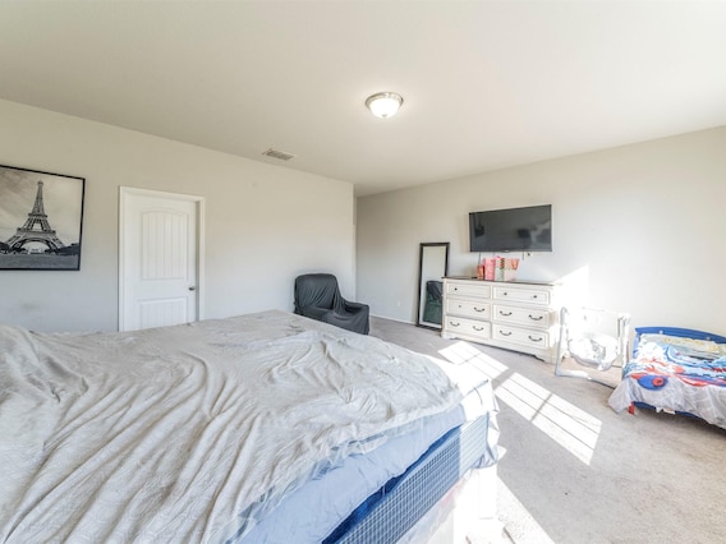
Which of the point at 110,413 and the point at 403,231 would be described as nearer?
the point at 110,413

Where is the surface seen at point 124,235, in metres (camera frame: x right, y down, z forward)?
(-2.48, -0.38, 2.96)

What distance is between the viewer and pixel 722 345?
3059 mm

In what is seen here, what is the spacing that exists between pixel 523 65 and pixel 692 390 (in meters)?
2.65

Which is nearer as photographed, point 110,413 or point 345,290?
point 110,413

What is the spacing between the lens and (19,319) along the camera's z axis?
2415 millimetres

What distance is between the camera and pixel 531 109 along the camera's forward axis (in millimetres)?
2738

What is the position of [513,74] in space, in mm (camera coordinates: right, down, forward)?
(1065, -1418, 2221)

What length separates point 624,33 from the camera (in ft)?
6.14

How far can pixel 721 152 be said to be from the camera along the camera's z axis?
3.20 meters

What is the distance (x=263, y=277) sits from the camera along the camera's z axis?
161 inches

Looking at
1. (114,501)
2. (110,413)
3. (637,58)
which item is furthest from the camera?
(637,58)

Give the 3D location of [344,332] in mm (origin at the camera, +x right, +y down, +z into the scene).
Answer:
(-142, 431, 2126)

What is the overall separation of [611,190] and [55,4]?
5122 millimetres

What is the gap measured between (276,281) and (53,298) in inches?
90.6

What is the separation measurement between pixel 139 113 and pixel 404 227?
4252 millimetres

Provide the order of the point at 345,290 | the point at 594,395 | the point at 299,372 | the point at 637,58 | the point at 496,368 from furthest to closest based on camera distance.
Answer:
the point at 345,290 > the point at 496,368 > the point at 594,395 > the point at 637,58 > the point at 299,372

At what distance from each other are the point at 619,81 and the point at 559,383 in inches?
105

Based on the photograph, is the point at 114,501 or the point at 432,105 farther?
the point at 432,105

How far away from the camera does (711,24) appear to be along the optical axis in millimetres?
1849

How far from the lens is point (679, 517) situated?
1593 millimetres

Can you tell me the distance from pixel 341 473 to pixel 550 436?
2055 mm

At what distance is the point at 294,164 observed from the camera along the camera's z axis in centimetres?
415
